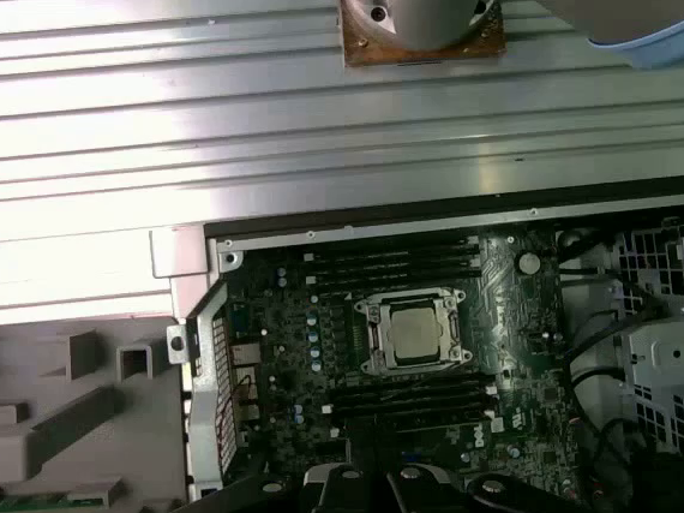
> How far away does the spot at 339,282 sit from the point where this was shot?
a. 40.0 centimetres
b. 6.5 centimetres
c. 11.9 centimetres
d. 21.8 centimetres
a.
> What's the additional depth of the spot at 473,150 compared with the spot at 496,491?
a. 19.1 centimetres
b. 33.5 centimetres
a.
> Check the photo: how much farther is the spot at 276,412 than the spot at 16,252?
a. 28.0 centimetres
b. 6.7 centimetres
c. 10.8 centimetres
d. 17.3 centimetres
c.
